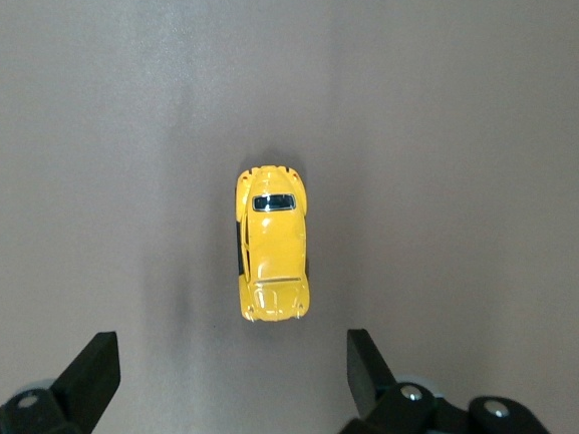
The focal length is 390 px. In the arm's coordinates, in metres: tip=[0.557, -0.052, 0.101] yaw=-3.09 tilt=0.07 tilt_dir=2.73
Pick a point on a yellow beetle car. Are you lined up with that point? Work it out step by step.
Yellow beetle car: at (270, 190)
Spot straight below the gripper: (233, 253)
Error right in the picture: about 0.024 m
Error up in the picture: about 0.048 m
Picture right, in the arm's axes = (cos(yaw), sin(yaw)) = (cos(-3.09), sin(-3.09)) = (-0.999, -0.052)
Picture up, in the arm's axes = (-sin(yaw), cos(yaw)) = (0.052, -0.999)
Move = error right * picture right + error up * picture up = 0.024 * (-0.999, -0.052) + 0.048 * (0.052, -0.999) = (-0.021, -0.049) m
Goal = tip + move = (0.557, -0.052) + (-0.021, -0.049) = (0.536, -0.101) m
Length of the move = sqrt((-0.021)^2 + (-0.049)^2) = 0.053 m
Lined up (within 0.02 m)? 0.053 >= 0.02, so no
